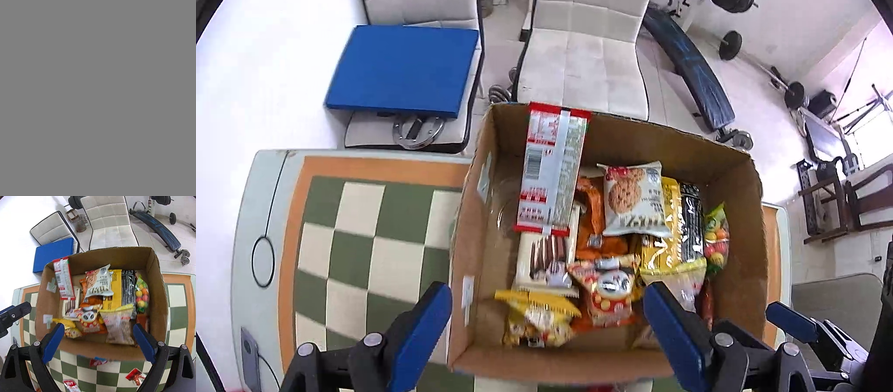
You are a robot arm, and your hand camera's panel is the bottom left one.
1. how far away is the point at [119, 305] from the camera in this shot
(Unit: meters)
0.239 m
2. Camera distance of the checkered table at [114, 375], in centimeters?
22.5 cm
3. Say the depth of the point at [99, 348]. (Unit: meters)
0.216 m
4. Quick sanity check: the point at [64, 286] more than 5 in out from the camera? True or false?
true
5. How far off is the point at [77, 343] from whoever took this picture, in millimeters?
246 mm
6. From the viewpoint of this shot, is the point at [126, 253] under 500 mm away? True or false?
true
